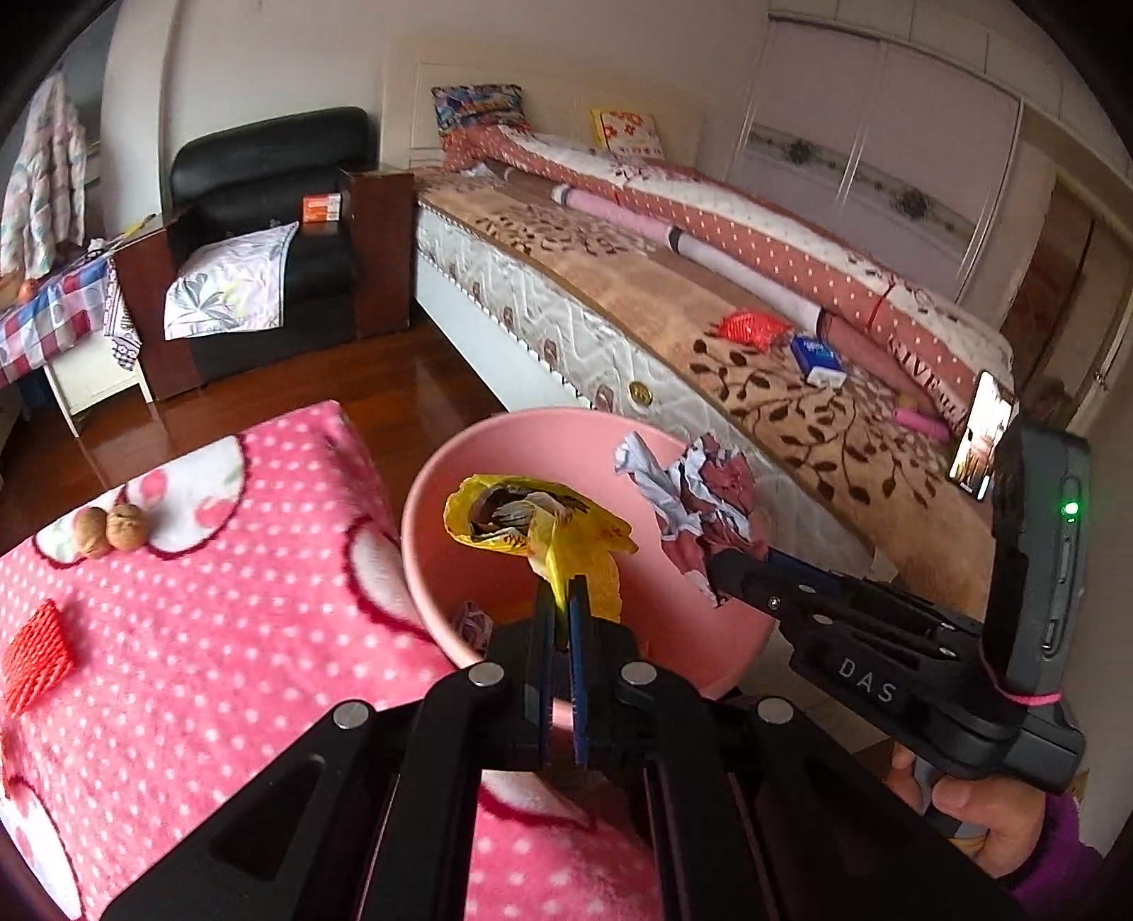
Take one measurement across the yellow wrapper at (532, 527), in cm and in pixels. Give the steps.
Actual size ~ 5.8 cm
Endpoints: (461, 483), (618, 581)
Size in pixels = sqrt((618 - 461)**2 + (581 - 483)**2) = 185 px
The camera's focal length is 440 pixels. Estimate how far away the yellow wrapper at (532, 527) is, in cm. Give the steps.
Distance from the camera = focal length * actual size / size in pixels = 440 * 5.8 / 185 = 13.8 cm
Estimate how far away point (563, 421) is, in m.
0.32
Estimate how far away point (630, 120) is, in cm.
155.6
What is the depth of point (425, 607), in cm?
18.8
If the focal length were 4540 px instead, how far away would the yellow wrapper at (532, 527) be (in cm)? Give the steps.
Distance from the camera = focal length * actual size / size in pixels = 4540 * 5.8 / 185 = 142.3 cm
